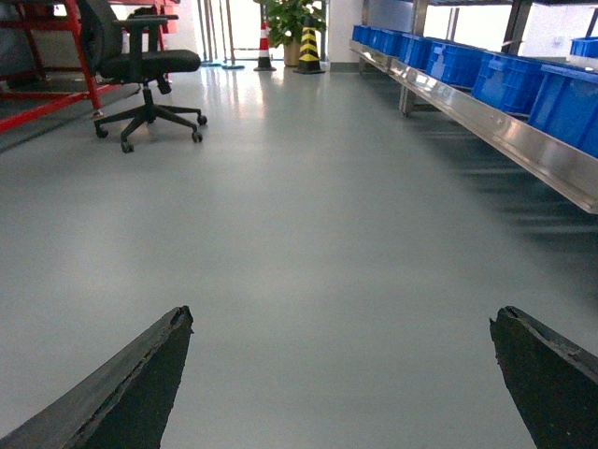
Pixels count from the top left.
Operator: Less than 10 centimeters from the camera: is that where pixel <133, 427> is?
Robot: yes
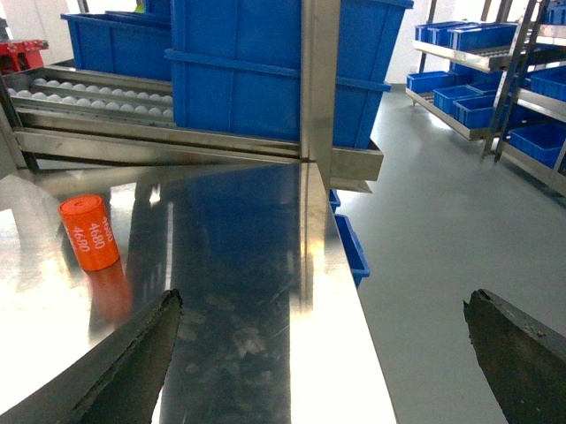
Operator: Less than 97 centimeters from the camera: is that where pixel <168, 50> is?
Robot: yes
